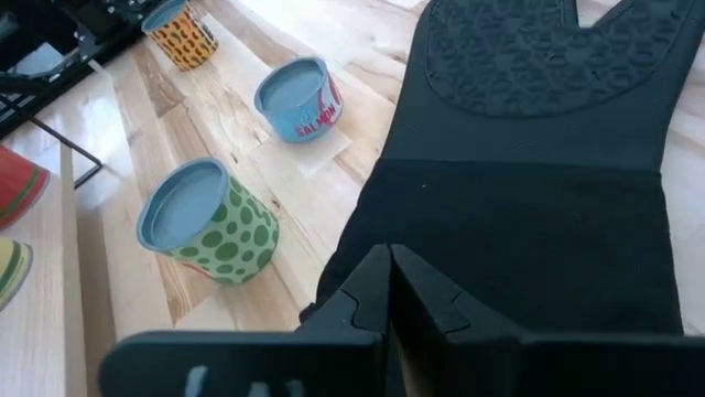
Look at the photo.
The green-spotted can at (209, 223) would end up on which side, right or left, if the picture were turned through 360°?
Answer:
left
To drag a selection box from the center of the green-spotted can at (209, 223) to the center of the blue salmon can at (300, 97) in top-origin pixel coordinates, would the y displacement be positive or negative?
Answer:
negative
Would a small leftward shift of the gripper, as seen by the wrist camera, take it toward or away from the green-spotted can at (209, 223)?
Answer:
toward
